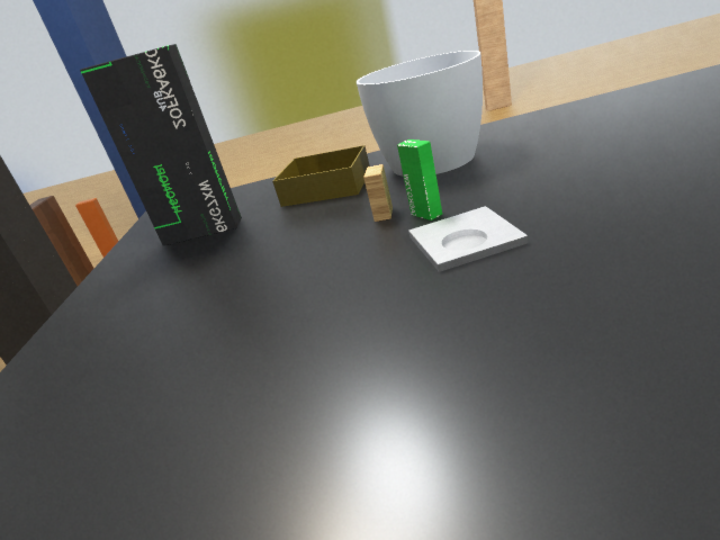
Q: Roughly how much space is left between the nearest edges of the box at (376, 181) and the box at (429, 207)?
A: 0.023 m
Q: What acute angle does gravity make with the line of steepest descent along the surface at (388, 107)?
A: 4°
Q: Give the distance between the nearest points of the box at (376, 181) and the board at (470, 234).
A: 0.059 m
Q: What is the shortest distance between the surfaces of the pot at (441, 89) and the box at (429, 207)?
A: 0.090 m
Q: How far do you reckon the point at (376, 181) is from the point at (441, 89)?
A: 0.146 m
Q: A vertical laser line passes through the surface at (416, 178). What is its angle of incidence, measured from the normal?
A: 90°
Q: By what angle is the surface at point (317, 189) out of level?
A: 90°
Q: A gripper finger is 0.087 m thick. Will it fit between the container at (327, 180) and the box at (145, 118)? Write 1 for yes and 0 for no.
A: 0
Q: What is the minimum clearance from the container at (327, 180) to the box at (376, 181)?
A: 0.075 m
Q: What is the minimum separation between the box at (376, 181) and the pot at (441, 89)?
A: 0.082 m
